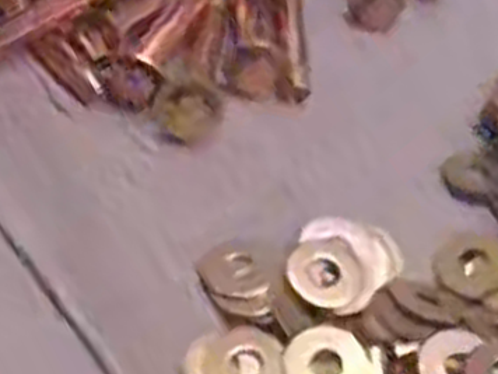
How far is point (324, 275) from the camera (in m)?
0.293
